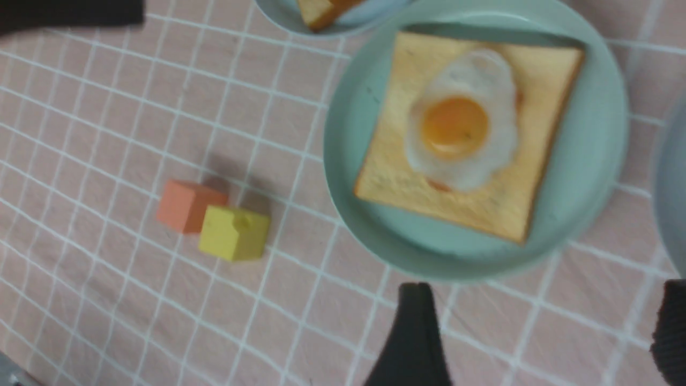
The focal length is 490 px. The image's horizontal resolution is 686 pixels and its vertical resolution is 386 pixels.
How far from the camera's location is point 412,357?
0.282 ft

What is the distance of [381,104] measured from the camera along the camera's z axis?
34.5 centimetres

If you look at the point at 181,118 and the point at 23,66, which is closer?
the point at 181,118

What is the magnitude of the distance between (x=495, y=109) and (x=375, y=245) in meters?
0.11

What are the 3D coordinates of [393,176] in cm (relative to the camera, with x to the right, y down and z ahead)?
(2.6, -1.6, 31.7)

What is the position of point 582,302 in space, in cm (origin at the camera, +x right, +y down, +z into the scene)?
(13.1, 5.7, 27.9)

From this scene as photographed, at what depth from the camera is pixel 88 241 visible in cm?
48.1

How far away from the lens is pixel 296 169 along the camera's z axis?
376 mm

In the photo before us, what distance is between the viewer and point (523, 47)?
0.936 feet

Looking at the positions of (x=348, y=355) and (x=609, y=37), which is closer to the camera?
(x=609, y=37)

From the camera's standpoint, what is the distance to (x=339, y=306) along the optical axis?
1.145 feet

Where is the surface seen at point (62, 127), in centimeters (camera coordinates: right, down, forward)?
(-30.7, -7.9, 51.6)

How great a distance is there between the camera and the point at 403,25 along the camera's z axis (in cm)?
32.9

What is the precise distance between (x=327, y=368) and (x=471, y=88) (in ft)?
0.71

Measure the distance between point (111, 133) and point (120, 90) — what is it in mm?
43

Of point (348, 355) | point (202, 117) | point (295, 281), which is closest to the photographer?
point (348, 355)

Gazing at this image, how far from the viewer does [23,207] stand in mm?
536

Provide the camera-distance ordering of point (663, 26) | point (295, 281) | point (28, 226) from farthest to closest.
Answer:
point (28, 226) > point (295, 281) > point (663, 26)

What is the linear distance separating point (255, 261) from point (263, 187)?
0.196 ft

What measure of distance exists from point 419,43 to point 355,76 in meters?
0.05

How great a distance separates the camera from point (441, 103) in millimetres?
299

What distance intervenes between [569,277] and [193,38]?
364 mm

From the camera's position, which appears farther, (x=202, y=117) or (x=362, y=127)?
(x=202, y=117)
